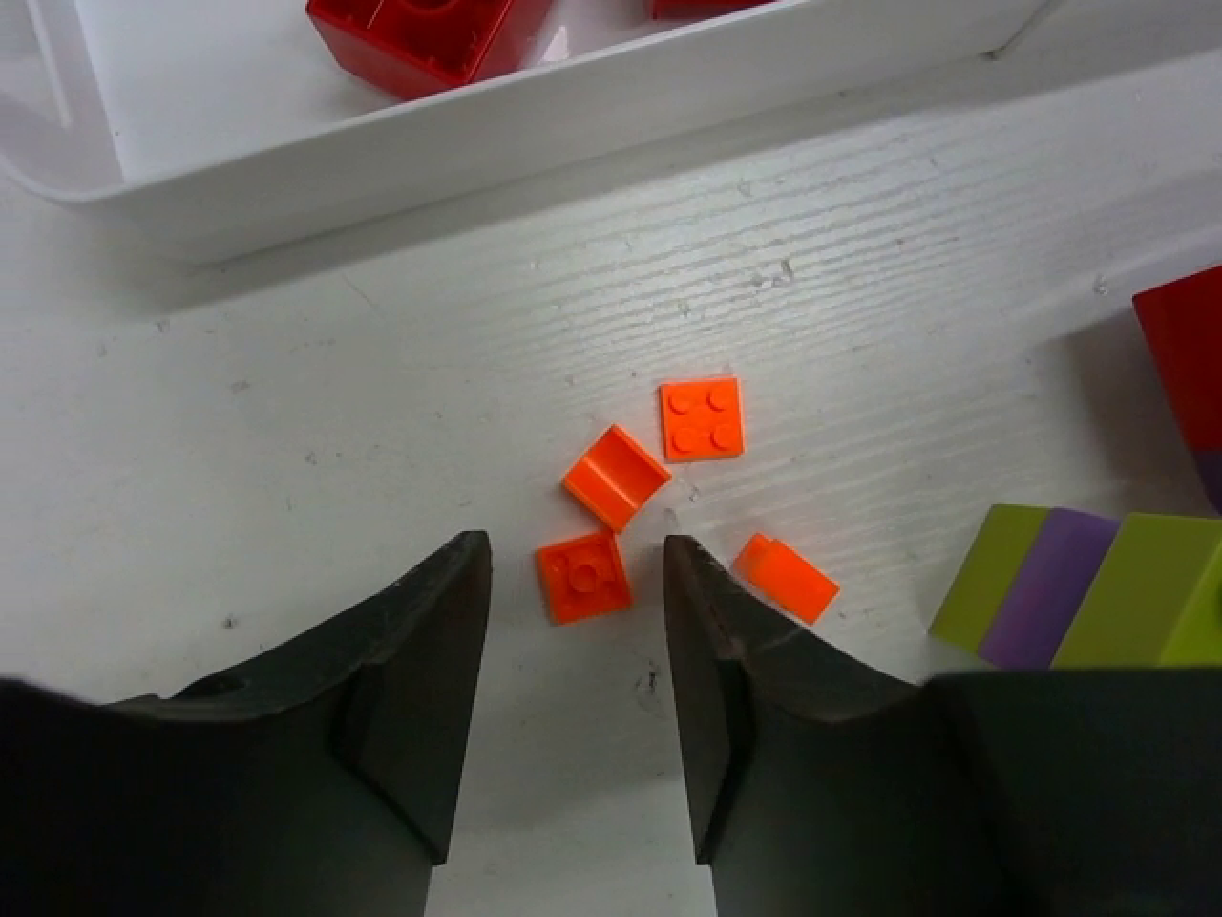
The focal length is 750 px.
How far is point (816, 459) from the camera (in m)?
0.157
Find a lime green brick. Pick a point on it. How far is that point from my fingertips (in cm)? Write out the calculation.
Where the fingertips would meet: at (585, 550), depth ≈ 14.9 cm
Lime green brick: at (1007, 533), depth ≈ 14.7 cm
Ahead = object depth − fingertip depth = 14.7 − 14.9 = -0.2 cm
Right of the fingertips ≈ 8.4 cm
Down from the fingertips ≈ -0.3 cm
Distance = √(ahead² + right² + down²) = √((-0.2)² + 8.4² + (-0.3)²) = 8.4 cm
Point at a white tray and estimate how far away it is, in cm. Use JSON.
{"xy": [201, 125], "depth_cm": 15.1}
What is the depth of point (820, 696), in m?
0.070
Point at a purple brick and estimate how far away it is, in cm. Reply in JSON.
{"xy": [1062, 562], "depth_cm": 12.8}
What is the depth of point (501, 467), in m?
0.154
